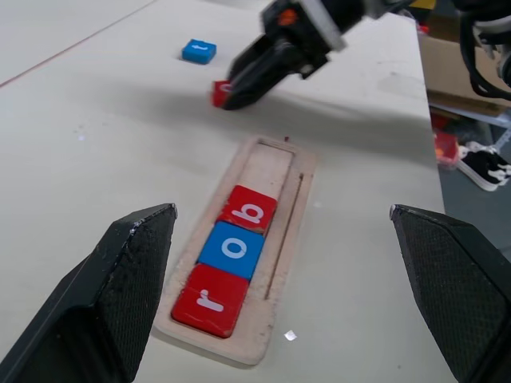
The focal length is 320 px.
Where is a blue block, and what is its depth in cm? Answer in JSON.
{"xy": [199, 52], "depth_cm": 33.2}
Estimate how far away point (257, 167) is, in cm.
23.7
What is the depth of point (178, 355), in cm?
14.3
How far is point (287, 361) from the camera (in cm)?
15.2
